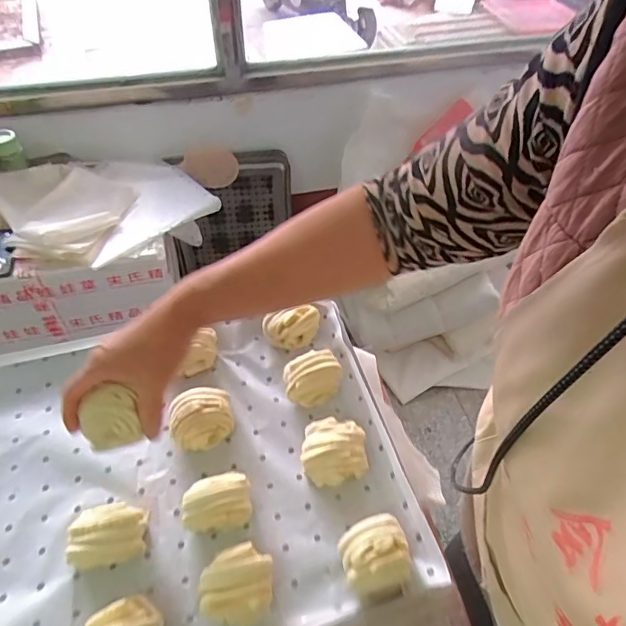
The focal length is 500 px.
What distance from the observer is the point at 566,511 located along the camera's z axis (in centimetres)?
23.7

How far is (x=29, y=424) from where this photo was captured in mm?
586

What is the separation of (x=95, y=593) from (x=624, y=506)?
0.474m

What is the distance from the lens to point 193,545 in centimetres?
50.3

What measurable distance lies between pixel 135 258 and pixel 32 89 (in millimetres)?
603

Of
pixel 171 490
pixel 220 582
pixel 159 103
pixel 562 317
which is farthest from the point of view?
pixel 159 103

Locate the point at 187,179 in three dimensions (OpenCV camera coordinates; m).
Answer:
(-0.353, -0.376, 1.405)

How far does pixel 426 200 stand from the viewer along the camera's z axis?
369 mm

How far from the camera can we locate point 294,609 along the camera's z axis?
1.528 ft

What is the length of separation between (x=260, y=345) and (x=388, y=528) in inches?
11.12

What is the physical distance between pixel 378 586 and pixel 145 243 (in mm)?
961

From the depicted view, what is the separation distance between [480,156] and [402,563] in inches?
14.34

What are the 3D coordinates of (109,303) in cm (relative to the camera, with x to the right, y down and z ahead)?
(-50.6, -2.3, 124.0)

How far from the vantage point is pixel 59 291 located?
1.170 meters

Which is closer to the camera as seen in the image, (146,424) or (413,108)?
(146,424)

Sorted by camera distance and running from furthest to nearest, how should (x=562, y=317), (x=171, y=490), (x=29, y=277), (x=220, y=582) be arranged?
1. (x=29, y=277)
2. (x=171, y=490)
3. (x=220, y=582)
4. (x=562, y=317)

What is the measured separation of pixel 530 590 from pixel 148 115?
143.5 cm

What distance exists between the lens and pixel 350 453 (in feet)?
1.726

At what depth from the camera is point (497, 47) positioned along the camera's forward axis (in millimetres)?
1587

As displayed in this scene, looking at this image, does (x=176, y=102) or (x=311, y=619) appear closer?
(x=311, y=619)

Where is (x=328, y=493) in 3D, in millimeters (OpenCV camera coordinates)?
(17, 195, 538)

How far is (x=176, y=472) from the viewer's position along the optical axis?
55.0cm

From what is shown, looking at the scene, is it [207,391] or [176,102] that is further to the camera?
[176,102]
